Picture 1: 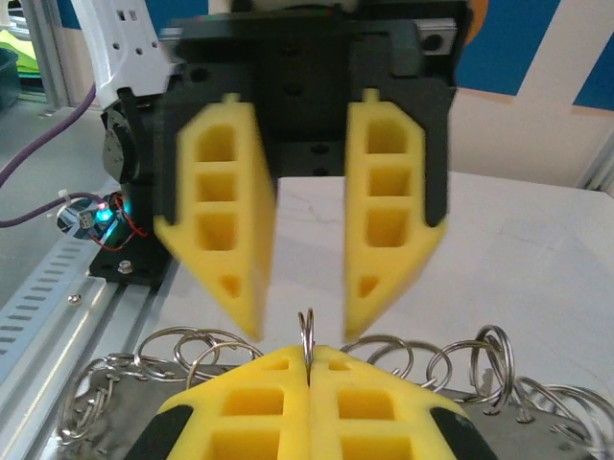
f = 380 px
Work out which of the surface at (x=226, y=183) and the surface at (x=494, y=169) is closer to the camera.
The surface at (x=226, y=183).
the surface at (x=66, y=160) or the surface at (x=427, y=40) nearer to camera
The surface at (x=427, y=40).
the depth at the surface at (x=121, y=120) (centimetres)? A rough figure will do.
33 cm.
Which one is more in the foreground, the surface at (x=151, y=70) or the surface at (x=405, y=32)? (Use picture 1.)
The surface at (x=405, y=32).
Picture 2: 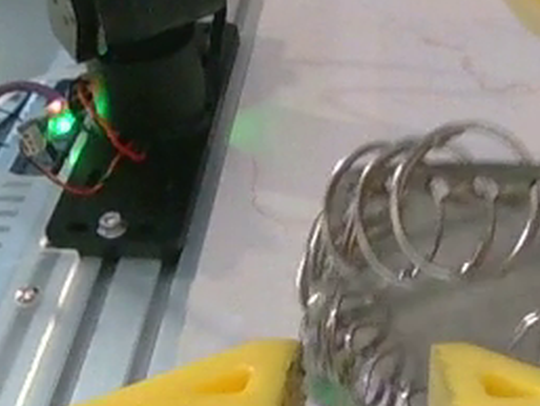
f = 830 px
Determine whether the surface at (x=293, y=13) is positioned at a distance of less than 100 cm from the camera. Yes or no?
Yes.
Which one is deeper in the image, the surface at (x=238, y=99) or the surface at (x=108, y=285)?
The surface at (x=238, y=99).
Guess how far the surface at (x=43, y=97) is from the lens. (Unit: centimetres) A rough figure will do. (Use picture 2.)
51 cm.
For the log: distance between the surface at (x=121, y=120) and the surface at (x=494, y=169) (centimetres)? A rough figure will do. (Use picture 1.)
68 cm.
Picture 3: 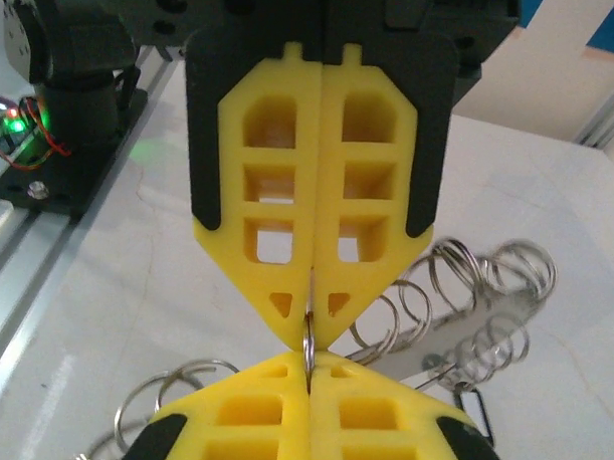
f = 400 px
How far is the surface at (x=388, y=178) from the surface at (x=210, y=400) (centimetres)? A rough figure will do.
6 cm.
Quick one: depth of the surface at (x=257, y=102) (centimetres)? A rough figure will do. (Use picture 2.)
50 cm.
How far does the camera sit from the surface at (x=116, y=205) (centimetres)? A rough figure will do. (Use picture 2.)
44 cm.
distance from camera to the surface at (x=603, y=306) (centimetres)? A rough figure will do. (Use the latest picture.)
39 cm.
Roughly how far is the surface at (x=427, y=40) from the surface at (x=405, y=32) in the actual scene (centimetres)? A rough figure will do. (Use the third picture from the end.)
2 cm.
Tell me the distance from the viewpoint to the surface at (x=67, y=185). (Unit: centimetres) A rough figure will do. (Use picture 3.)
32 cm.
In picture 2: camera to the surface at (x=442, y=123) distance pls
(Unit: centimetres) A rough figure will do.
48 cm.
